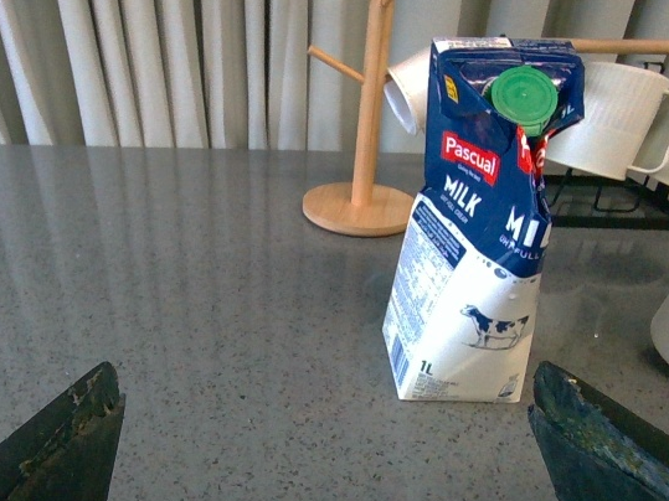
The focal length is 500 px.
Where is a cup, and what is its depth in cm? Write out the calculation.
Location: (602, 145)
Opposite edges: (601, 174), (628, 66)
Size in the image = √((628 − 601)² + (174 − 66)²) = 111 px
Real size ≈ 9.6 cm
Distance from the camera = focal length × real size / size in the image = 500 × 9.6 / 111 = 43.2 cm
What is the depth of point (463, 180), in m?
0.255
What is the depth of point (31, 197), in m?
0.575
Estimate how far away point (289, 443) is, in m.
0.269
